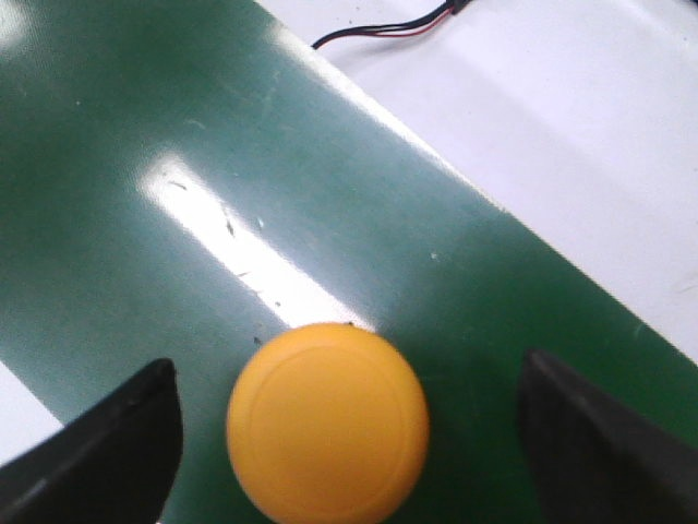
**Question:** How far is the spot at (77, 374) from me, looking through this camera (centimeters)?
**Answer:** 17.3 cm.

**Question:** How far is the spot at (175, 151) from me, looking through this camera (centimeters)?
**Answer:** 18.8 cm.

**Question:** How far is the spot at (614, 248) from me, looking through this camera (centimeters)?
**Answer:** 25.3 cm.

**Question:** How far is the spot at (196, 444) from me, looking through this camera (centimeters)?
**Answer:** 16.9 cm.

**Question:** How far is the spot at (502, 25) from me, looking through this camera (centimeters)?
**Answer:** 27.7 cm.

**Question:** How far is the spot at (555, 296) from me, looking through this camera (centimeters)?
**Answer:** 17.6 cm.

